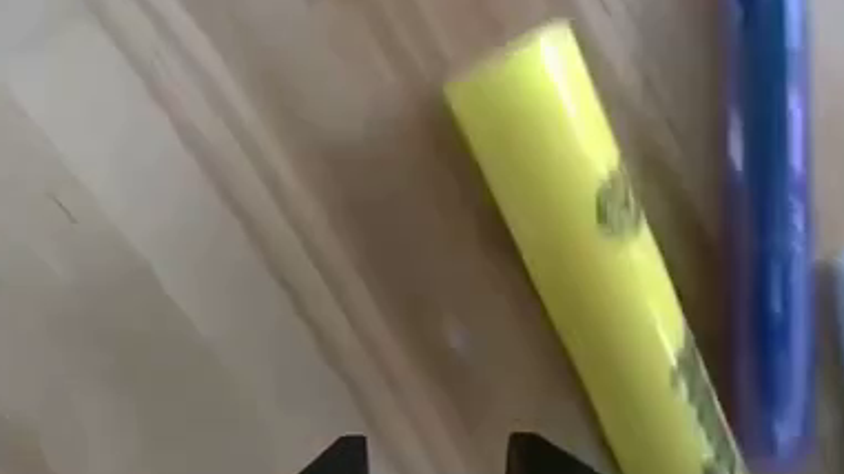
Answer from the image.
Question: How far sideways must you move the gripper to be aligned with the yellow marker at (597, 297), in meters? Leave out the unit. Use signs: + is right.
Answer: 0.021

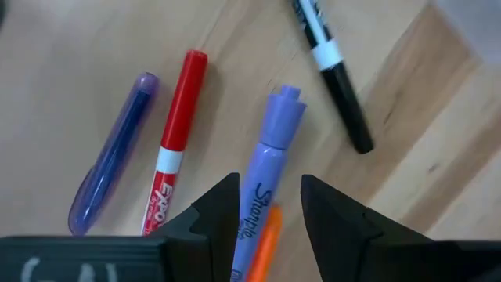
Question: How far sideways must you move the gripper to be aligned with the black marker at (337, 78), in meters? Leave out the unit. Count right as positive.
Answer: 0.029

